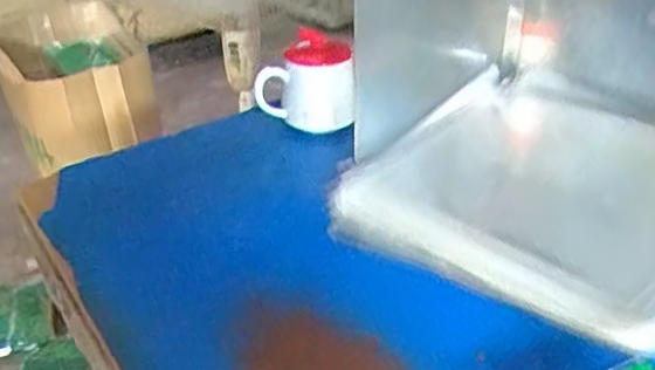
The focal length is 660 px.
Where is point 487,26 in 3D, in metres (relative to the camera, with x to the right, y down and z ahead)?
(0.187, -0.185, 0.767)

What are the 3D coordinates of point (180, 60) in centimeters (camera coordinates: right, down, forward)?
(-43.9, -37.2, 196.2)

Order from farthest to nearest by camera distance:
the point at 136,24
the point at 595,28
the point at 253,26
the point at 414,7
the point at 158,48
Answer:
the point at 158,48 > the point at 136,24 > the point at 253,26 > the point at 595,28 > the point at 414,7

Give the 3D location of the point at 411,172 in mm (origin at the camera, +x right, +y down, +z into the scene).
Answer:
(90, -13, 706)

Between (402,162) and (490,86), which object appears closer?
(402,162)

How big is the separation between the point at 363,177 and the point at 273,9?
655mm

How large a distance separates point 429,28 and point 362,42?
4.41 inches

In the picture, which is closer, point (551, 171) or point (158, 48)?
point (551, 171)

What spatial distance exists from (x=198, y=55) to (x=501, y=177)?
1.425m

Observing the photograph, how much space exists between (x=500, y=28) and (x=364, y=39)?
227mm

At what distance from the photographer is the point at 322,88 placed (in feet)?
2.308

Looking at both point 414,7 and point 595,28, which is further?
point 595,28

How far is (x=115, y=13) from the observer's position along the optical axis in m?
1.377

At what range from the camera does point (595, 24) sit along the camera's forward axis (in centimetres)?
73.8

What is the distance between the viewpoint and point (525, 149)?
80.8cm

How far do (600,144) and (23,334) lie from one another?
3.937ft

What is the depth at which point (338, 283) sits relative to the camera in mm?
602

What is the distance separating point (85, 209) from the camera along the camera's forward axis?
67.8cm

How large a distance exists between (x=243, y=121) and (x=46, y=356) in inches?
35.42

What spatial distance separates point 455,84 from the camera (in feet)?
2.519

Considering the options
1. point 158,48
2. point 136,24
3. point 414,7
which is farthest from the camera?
point 158,48

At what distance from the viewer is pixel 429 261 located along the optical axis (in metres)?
0.572

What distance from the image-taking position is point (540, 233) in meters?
0.774
